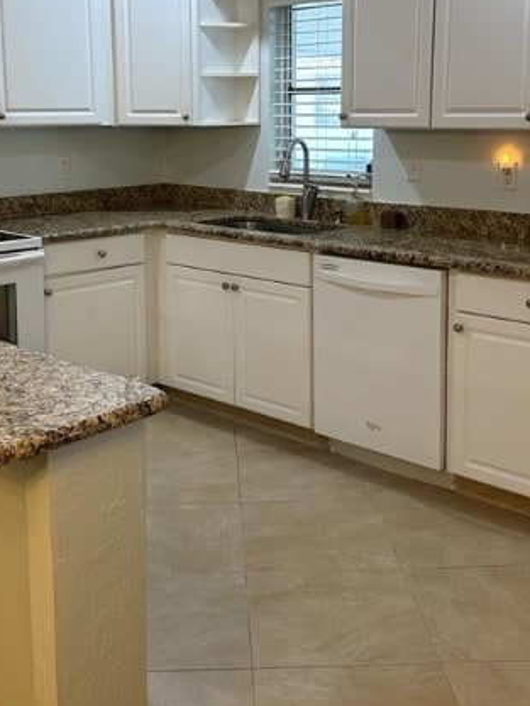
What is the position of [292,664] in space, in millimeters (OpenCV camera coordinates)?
(71, 811, 2446)

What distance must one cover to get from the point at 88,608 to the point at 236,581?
1.22 metres

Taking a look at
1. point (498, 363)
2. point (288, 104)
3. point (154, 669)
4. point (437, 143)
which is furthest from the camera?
point (288, 104)

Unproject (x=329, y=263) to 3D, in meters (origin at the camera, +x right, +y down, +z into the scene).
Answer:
(0.26, -0.36, 3.54)

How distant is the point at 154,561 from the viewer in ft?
9.71

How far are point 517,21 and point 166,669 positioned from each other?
243 centimetres

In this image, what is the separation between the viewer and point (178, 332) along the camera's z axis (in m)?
4.26

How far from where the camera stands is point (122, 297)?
420 cm

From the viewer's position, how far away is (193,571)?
9.52 feet

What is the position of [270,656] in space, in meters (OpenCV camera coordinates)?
(0.01, 0.80, 2.48)

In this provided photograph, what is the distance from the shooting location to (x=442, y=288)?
3.20 metres

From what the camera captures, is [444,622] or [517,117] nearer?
[444,622]

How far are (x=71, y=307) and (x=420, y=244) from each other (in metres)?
1.59

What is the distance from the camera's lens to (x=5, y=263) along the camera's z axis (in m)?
3.66

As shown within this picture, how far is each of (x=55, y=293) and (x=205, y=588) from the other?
167 cm

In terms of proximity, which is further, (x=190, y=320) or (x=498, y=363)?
(x=190, y=320)

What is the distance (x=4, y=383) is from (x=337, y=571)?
1.53 metres

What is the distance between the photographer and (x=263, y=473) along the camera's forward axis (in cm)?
364

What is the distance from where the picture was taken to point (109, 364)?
4.21 meters

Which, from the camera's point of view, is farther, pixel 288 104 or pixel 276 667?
pixel 288 104

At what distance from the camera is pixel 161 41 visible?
426 cm

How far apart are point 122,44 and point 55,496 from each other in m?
3.22

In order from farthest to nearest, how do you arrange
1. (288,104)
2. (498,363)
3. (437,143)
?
1. (288,104)
2. (437,143)
3. (498,363)
